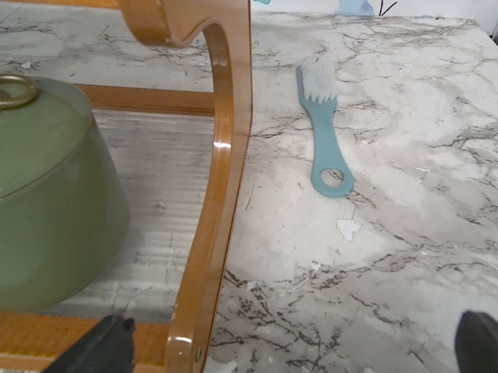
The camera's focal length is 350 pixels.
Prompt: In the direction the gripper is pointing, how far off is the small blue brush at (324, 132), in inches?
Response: Still 7.8 in.

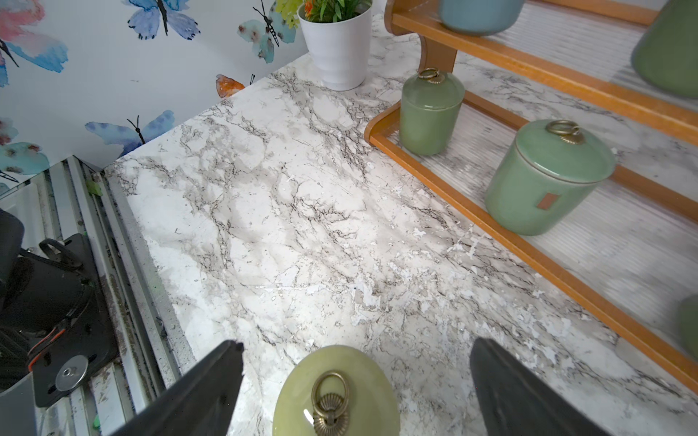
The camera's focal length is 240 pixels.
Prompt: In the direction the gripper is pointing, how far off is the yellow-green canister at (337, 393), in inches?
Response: Still 1.0 in.

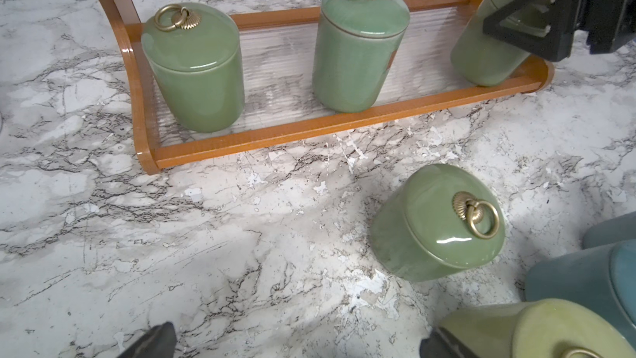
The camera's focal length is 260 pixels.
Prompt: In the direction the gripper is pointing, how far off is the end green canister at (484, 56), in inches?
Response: Still 10.1 in.

